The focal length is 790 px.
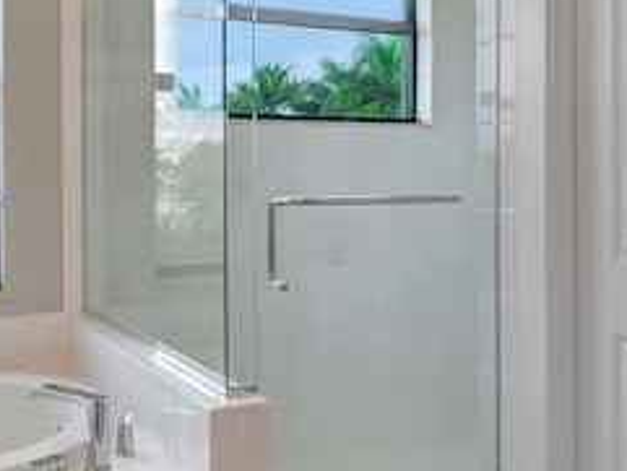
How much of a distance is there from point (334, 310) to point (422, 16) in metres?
0.98

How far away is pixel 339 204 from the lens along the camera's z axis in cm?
257

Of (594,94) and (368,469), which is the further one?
(368,469)

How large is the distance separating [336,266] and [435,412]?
0.53 meters

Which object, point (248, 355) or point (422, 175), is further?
point (422, 175)

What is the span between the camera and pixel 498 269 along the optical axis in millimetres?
2088

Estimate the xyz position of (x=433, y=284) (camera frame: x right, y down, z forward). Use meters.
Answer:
(0.33, 0.14, 2.42)

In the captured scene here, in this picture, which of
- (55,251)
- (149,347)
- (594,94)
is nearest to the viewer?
(594,94)

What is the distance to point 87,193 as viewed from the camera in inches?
107

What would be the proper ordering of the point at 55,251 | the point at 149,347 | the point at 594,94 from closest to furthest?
the point at 594,94 → the point at 149,347 → the point at 55,251

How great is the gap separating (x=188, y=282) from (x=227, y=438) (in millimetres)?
526

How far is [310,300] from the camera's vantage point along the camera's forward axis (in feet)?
8.60

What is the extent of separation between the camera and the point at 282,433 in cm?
226

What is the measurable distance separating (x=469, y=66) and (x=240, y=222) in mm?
747

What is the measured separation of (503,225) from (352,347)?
812 mm

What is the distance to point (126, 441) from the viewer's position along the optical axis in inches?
74.5

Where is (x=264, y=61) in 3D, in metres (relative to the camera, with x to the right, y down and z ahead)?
(-0.15, -0.52, 2.33)

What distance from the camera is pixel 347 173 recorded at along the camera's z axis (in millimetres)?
2595

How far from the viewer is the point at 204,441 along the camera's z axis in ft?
5.60

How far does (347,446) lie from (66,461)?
1045mm

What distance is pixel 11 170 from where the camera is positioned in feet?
8.50

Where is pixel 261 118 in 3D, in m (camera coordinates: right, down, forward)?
(-0.16, -0.35, 2.33)

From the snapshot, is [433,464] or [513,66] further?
[433,464]
